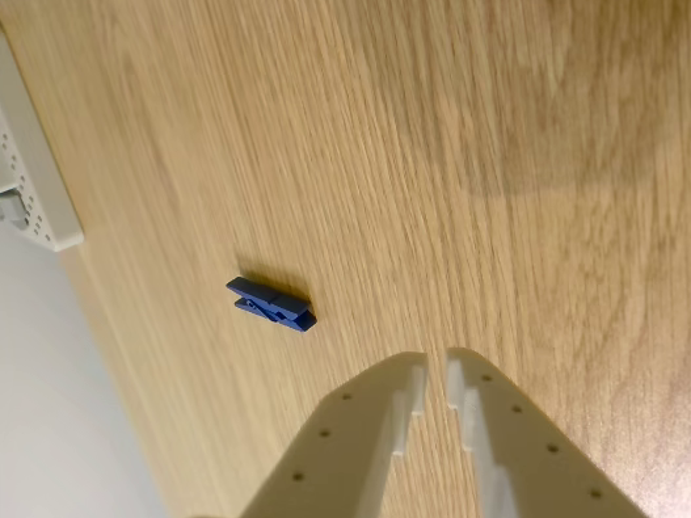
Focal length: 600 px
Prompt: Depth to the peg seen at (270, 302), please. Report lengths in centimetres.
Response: 23.9 cm.

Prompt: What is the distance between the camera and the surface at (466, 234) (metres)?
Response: 0.168 m.

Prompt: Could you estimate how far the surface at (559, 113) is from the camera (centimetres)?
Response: 13.3 cm.

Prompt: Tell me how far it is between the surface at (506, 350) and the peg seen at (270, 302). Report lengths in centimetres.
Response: 10.1 cm.

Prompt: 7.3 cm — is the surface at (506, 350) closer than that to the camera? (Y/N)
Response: N.

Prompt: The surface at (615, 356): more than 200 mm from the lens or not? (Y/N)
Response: N.

